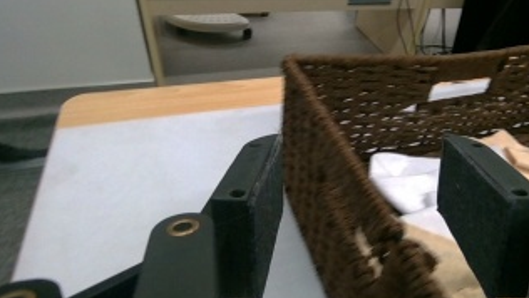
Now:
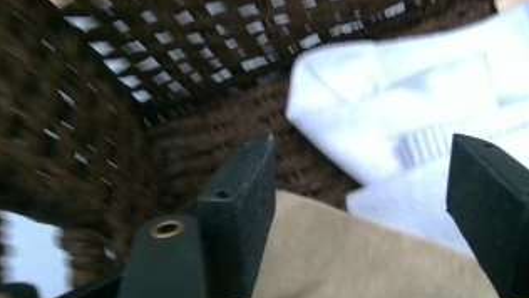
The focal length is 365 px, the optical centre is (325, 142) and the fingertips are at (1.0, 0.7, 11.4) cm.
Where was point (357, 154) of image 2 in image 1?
[402, 200]
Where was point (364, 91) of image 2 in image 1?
[403, 173]
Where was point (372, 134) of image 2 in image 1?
[409, 192]
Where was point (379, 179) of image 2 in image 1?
[414, 212]
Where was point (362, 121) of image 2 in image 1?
[405, 185]
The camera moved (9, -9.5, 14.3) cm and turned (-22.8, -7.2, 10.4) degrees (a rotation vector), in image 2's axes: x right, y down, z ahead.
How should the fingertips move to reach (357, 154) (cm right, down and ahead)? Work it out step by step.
Same point in image 1: (402, 200)
Lens distortion: small
With the camera's turn undone = (402, 200) rotated by (22.8, 7.2, -10.4) degrees = (451, 32)
Parallax in y = 32 - 154 = -122 px
Pixels from centre = 32 - 142 = -110 px
Depth = (focal length × move down - pixels from centre × move ahead) / parallax = (365 × (-9.5) - (-110) × 14.3) / (-122) = (-3467.5 - (-1573)) / (-122) = -1894.5 / (-122) = 15.5 cm
Right of the camera = (x - centre x) × depth / focal length = (357 - 325) × 15.5 / 365 = 1.4 cm
Down from the camera = (y - centre y) × depth / focal length = (154 - 142) × 15.5 / 365 = 0.5 cm
From the fingertips = (right, down, depth) - fingertips = (1.4, 0.5, 15.5) - (1.0, 0.7, 11.4) = (0.4, -0.2, 4.1) cm
If I closed now, would that point be between the fingertips? no
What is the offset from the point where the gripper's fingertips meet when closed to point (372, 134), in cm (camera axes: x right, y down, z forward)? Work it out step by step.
Same point in image 1: (409, 192)
Lens distortion: small
With the camera's turn undone = (409, 192) rotated by (22.8, 7.2, -10.4) degrees = (458, 22)
Parallax in y = 22 - 134 = -112 px
Pixels from centre = 22 - 142 = -120 px
Depth = (focal length × move down - pixels from centre × move ahead) / parallax = (365 × (-9.5) - (-120) × 14.3) / (-112) = (-3467.5 - (-1716)) / (-112) = -1751.5 / (-112) = 15.6 cm
Right of the camera = (x - centre x) × depth / focal length = (372 - 325) × 15.6 / 365 = 2.0 cm
Down from the camera = (y - centre y) × depth / focal length = (134 - 142) × 15.6 / 365 = -0.3 cm
From the fingertips = (right, down, depth) - fingertips = (2.0, -0.3, 15.6) - (1.0, 0.7, 11.4) = (1.0, -1.0, 4.2) cm
If I closed now, would that point be between the fingertips? no
